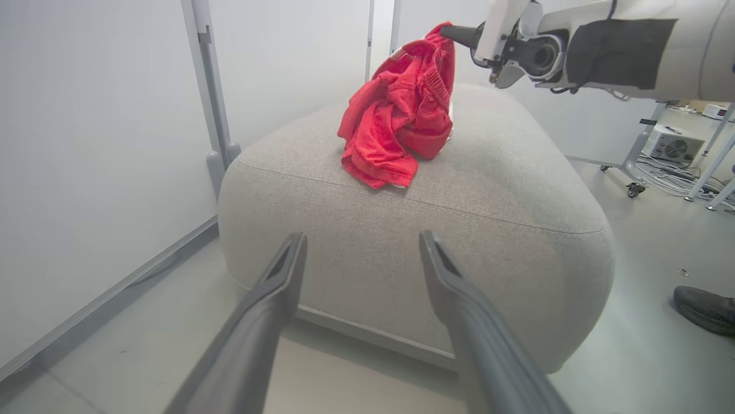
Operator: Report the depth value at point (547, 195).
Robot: roughly 33.8 centimetres
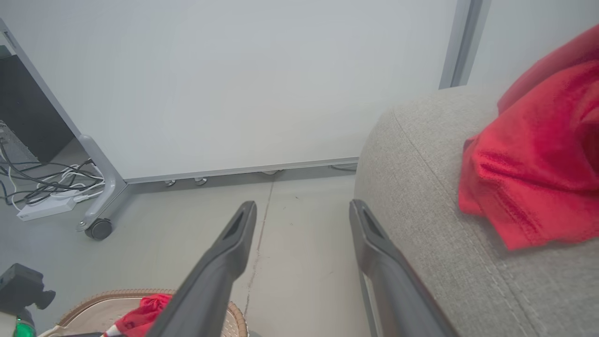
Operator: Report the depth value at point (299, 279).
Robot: roughly 50.1 centimetres
